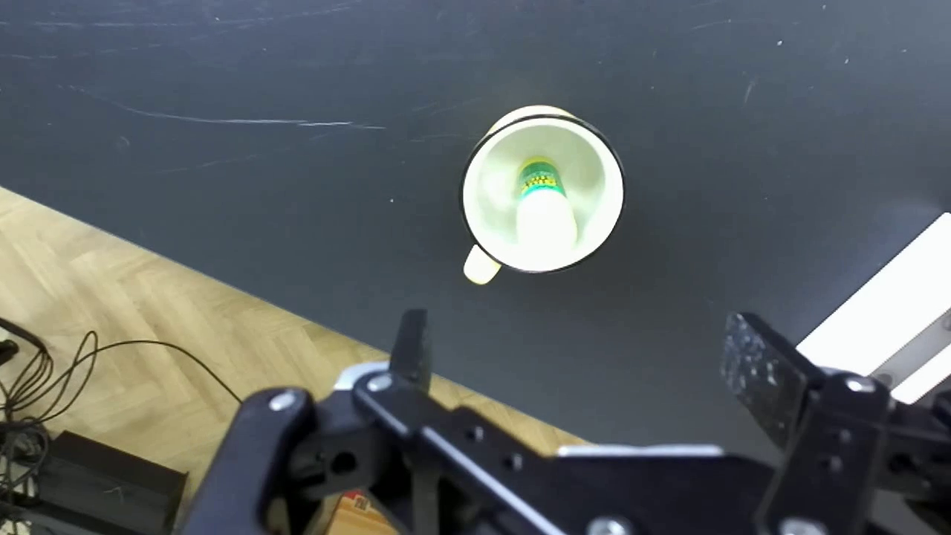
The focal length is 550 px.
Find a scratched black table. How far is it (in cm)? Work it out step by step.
Pixel: (224, 171)
Opposite edges: (103, 229), (923, 229)
Span in pixels = 923 - 103 = 820 px
Real span ≈ 62.5 cm
Depth = focal length × real span / span in pixels = 550 × 62.5 / 820 = 41.9 cm
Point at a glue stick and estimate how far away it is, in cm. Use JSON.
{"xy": [544, 202], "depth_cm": 30.3}
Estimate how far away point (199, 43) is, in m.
0.376
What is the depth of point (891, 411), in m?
0.108
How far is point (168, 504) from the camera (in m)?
1.479
